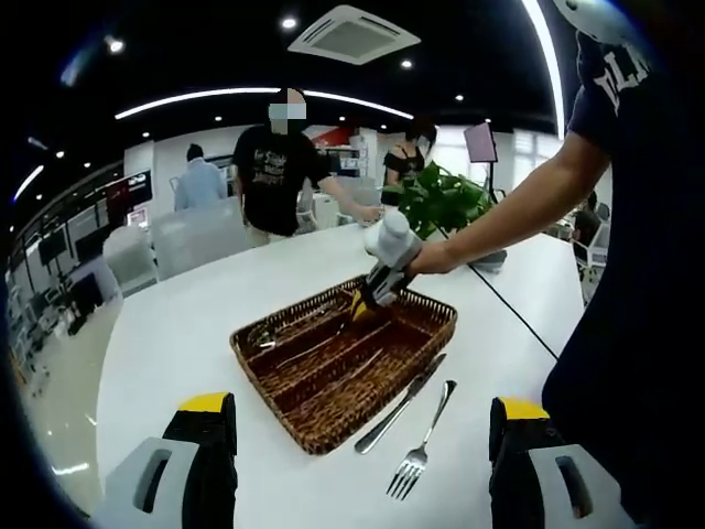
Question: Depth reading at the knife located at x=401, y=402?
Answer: 30 cm

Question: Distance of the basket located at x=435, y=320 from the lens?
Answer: 45 cm

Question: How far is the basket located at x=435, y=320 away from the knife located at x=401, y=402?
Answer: 20 cm

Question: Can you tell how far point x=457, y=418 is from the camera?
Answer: 26 cm

